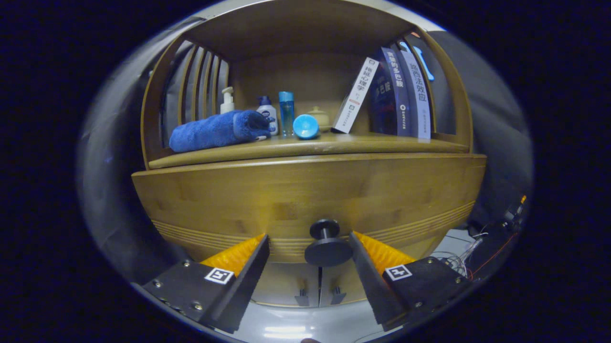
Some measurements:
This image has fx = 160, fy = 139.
Of the small bottle located at (x=268, y=113) and the drawer located at (x=305, y=200), the one sitting further away is the small bottle.
Depth comparison of the pump bottle located at (x=227, y=99) and the rolled towel located at (x=217, y=129): the farther is the pump bottle.
In camera coordinates, the spot at (x=283, y=150) has a depth of 5.4 inches.
Comparing the spot at (x=342, y=145) with the spot at (x=260, y=74), the object at greater depth is the spot at (x=260, y=74).
The spot at (x=384, y=234) appears at a camera distance of 6.0 inches.
Along the optical axis, the spot at (x=399, y=126) is offset behind the spot at (x=224, y=160) by 5.2 inches.
distance from the small bottle located at (x=268, y=113) to the drawer located at (x=305, y=200) is roughly 14.0 inches
